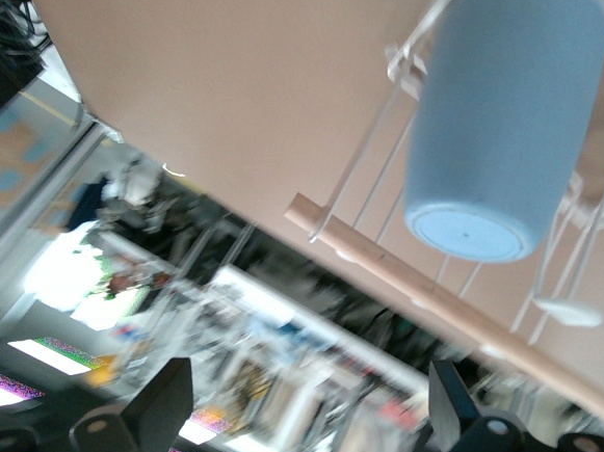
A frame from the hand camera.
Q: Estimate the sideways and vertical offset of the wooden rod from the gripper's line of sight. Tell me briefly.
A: Approximately 6.8 cm right and 1.9 cm up.
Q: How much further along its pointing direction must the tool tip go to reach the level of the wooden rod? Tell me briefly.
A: 4.3 cm along the approach axis.
